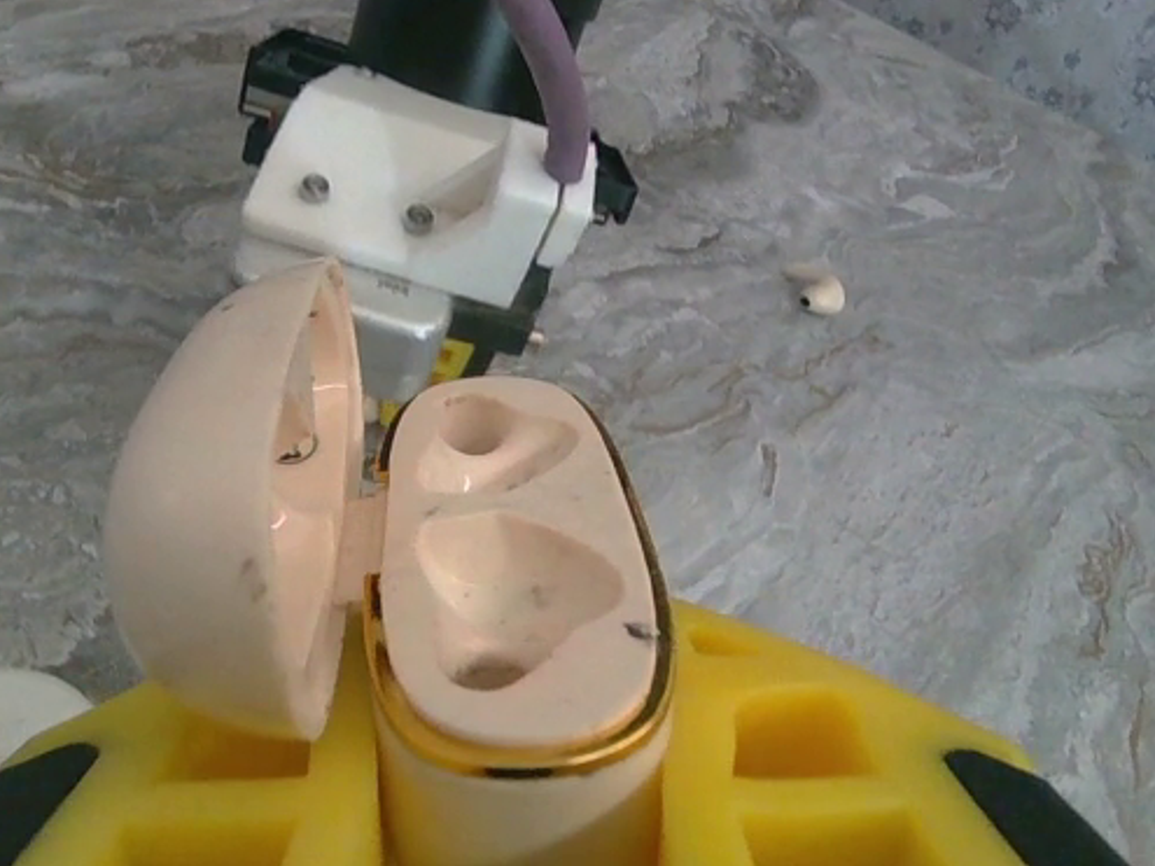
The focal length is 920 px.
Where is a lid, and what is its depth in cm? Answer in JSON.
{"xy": [241, 461], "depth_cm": 6.0}
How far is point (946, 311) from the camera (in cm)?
41.3
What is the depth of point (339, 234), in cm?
16.4
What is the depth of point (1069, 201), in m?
0.528
